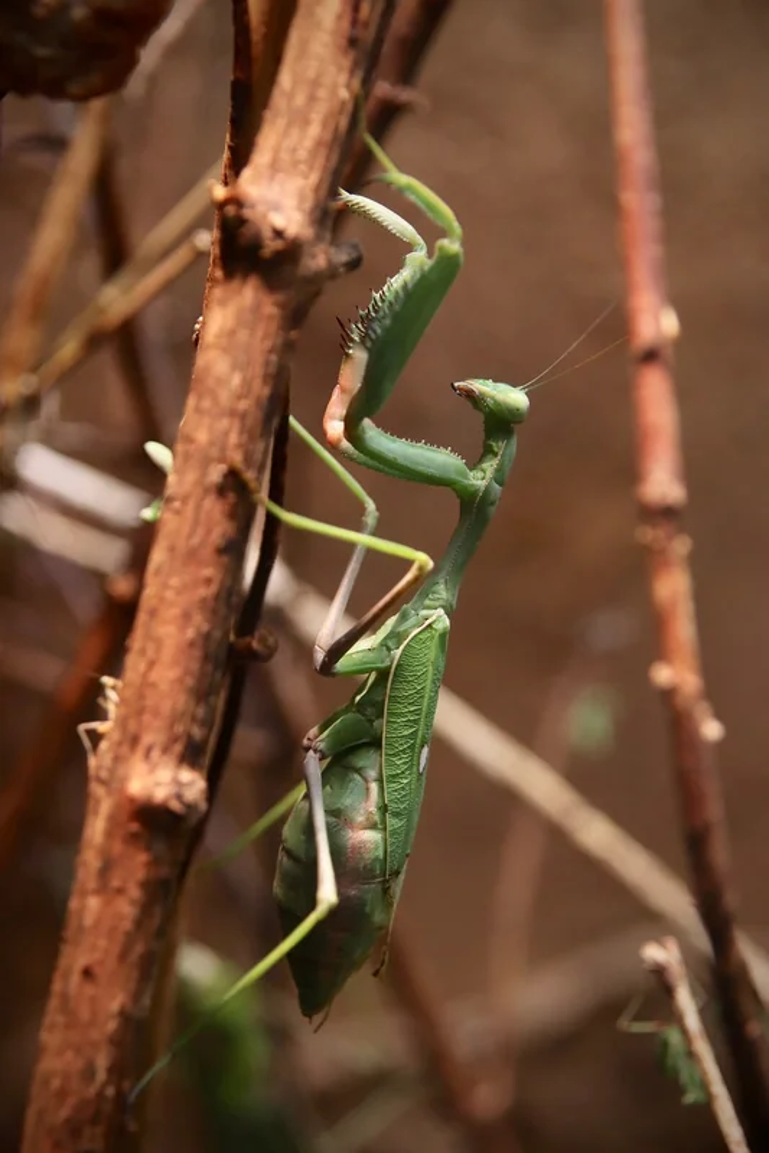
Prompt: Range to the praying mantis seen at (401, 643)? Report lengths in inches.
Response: 5.9 inches

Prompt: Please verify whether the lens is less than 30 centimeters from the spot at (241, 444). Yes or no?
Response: Yes

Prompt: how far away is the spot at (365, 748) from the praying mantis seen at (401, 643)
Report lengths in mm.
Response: 11 millimeters

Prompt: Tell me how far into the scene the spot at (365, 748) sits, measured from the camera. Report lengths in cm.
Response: 15.2 centimeters

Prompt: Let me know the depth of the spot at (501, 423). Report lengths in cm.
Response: 14.8 centimeters

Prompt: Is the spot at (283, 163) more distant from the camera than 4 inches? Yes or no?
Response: Yes

